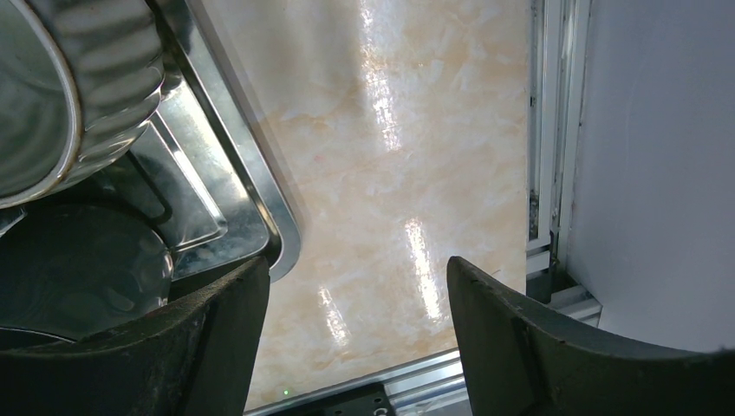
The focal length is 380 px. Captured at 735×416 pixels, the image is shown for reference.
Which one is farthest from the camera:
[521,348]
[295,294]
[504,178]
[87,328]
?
[295,294]

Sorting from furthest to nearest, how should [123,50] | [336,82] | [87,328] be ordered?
[336,82], [87,328], [123,50]

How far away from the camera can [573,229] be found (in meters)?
0.358

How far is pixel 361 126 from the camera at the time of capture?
0.697ft

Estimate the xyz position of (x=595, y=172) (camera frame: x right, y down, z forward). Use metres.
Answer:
(0.186, -0.031, 0.303)

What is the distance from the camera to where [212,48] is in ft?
0.576

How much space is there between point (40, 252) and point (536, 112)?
0.294 meters

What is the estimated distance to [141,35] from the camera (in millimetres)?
129

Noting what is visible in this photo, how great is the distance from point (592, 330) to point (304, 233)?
0.626 feet

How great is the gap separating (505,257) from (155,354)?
0.273 metres

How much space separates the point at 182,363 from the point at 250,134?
14.2cm

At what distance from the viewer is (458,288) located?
13.1 centimetres

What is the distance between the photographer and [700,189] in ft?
0.734

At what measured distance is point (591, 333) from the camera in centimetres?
7.7

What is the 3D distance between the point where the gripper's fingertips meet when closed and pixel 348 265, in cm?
12.3

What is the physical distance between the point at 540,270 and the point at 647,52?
0.192 meters

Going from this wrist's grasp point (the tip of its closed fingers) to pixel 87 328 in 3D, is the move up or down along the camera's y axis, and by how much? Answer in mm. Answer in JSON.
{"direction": "down", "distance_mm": 27}

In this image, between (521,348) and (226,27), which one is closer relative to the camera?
(521,348)

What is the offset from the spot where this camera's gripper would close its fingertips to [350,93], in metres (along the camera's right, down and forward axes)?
(-0.005, -0.083, 0.052)

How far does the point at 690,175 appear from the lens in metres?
0.227

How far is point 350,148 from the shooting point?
8.62 inches

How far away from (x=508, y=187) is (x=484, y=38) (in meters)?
0.102

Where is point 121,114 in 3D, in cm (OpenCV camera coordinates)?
(-8.4, -3.3, 12.6)

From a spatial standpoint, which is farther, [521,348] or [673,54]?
[673,54]

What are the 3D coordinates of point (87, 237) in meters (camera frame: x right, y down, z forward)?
(-0.139, 0.013, 0.183)

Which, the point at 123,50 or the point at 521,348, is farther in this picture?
the point at 123,50

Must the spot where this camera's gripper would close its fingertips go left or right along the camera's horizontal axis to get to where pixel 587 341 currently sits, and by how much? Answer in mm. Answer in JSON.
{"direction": "right", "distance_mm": 44}
